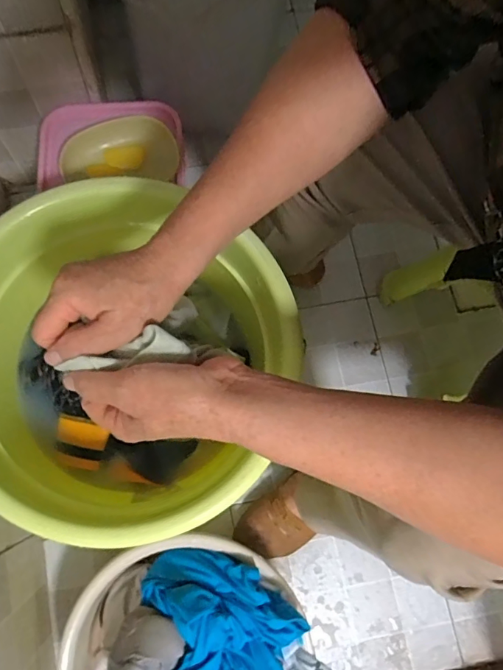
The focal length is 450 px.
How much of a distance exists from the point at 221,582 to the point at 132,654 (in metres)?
0.13

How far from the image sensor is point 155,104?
0.62 m

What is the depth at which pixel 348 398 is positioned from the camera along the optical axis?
28.6 cm

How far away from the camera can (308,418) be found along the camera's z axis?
0.876 feet

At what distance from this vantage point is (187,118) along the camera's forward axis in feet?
2.69

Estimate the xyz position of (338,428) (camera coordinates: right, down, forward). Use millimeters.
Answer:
(48, 55, 266)

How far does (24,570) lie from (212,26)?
30.15 inches

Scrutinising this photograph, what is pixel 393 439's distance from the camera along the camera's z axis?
0.26 m

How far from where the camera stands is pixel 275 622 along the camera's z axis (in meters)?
0.53

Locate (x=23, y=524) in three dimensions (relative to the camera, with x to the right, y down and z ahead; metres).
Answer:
(-0.204, 0.170, 0.372)

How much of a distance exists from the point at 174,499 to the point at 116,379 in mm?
230

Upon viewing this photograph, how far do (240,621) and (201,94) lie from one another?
30.78 inches

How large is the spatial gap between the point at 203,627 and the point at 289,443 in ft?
1.25

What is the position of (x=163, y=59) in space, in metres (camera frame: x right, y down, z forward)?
(-0.141, -0.422, 0.709)

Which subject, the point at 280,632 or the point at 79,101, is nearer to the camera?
the point at 280,632

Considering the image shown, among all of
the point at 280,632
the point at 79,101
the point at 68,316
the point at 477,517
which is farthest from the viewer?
the point at 79,101

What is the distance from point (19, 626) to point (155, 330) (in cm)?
49.4

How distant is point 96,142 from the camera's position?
0.59 metres

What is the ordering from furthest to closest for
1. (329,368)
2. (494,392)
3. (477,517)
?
(329,368) > (494,392) > (477,517)

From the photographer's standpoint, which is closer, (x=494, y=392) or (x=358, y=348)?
(x=494, y=392)

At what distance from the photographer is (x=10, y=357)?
719 mm

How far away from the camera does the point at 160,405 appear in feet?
0.87

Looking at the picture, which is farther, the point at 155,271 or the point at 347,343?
the point at 347,343
